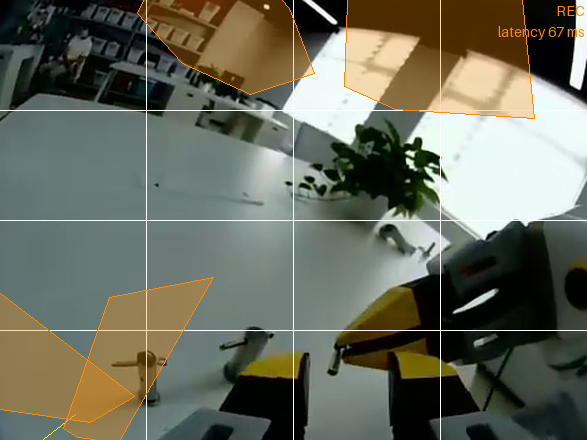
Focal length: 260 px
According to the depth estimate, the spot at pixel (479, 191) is 2.0 metres from the camera.
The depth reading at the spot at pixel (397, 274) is 0.6 metres.
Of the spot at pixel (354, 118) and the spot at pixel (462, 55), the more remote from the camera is the spot at pixel (354, 118).
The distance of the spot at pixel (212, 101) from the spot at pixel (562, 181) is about 5.0 metres.
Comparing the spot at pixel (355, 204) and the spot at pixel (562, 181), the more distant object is the spot at pixel (562, 181).
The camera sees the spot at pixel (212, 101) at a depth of 4.2 metres.
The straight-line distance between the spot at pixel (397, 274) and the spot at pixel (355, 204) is 0.3 metres.
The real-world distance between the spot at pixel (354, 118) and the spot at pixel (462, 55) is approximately 1.6 metres.
